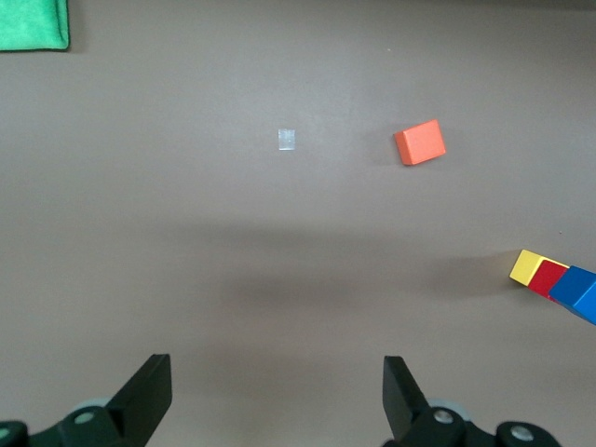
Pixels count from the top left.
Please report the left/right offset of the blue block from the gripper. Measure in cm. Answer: 34.8cm to the right
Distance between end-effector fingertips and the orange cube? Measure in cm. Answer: 41.7cm
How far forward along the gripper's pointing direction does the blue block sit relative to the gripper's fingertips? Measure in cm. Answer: 27.6cm
